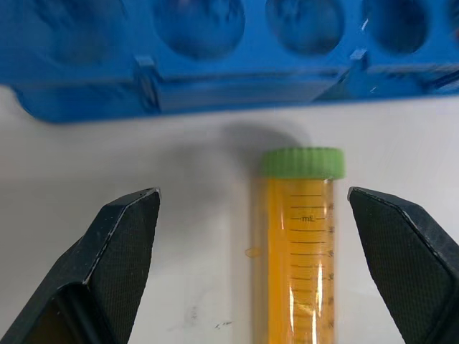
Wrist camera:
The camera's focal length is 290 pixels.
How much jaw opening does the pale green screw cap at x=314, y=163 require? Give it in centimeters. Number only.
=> 1.2
